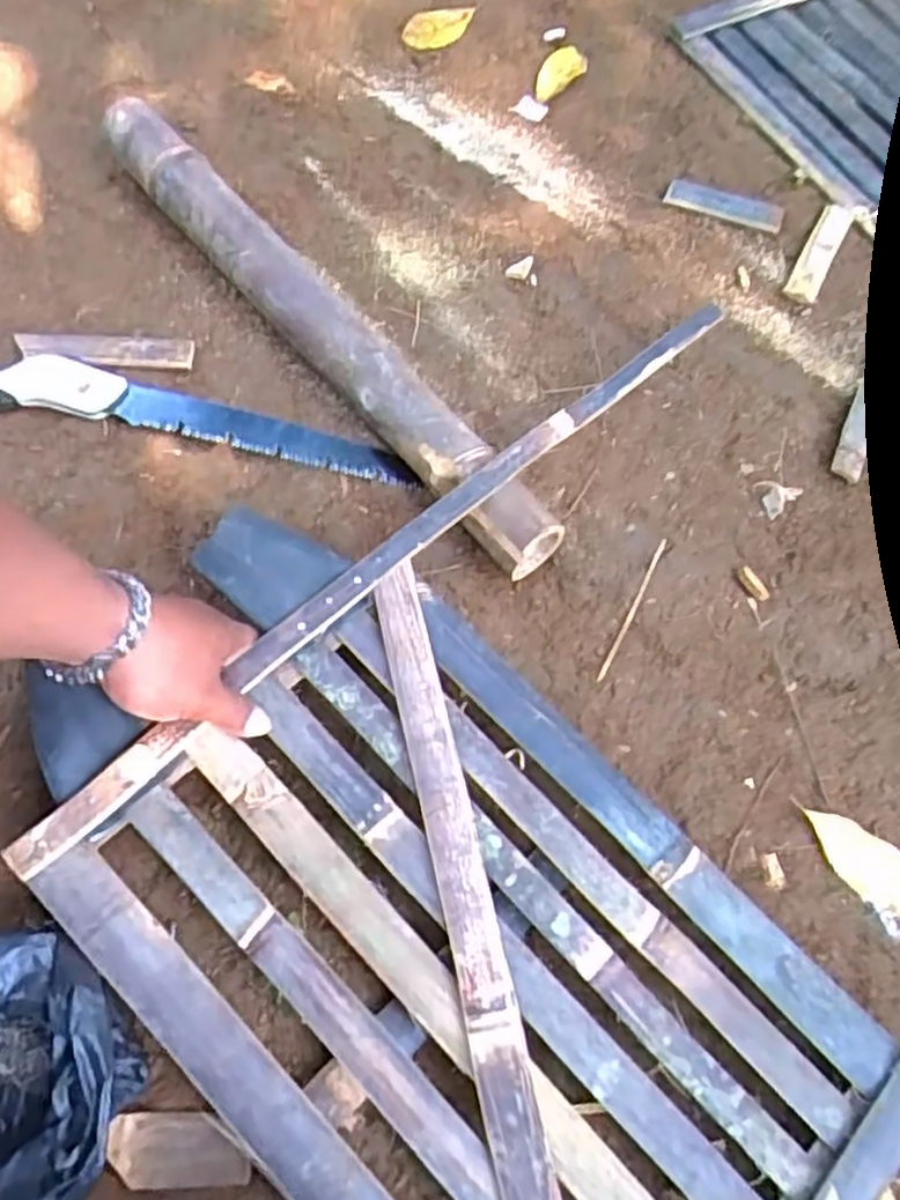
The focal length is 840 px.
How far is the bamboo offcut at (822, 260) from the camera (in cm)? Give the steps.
Edge pixels: (841, 206), (796, 301)
Physical span ≈ 10.0 cm
Span in the image = √((841 − 796)² + (301 − 206)²) = 105 px
Distance from the camera = focal length × physical span ÷ span in the image = 840 × 10.0 ÷ 105 = 80.0 cm
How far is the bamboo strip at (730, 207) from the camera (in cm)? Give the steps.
Edge pixels: (666, 190), (782, 222)
Physical span ≈ 11.8 cm
Span in the image = √((782 − 666)² + (222 − 190)²) = 120 px
Distance from the camera = focal length × physical span ÷ span in the image = 840 × 11.8 ÷ 120 = 82.6 cm
